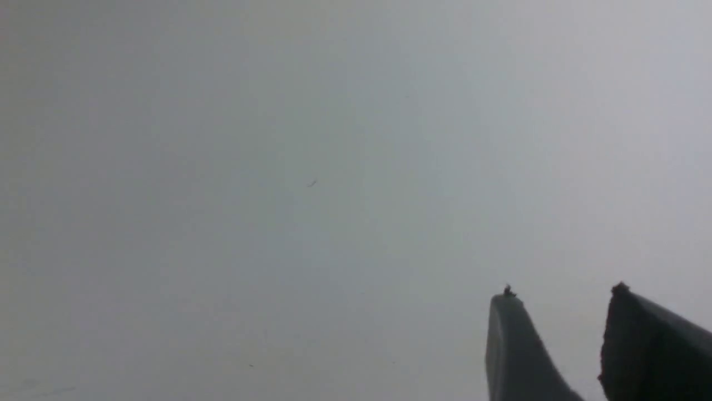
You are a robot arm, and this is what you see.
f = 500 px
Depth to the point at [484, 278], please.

375 mm

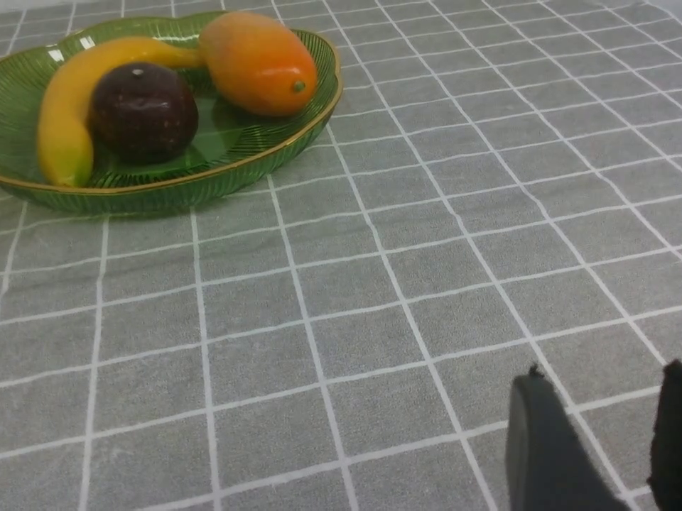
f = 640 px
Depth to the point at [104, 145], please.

430 mm

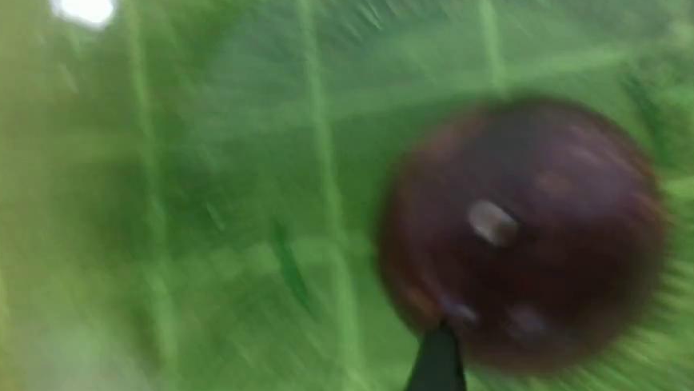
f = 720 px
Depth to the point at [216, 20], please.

203 mm

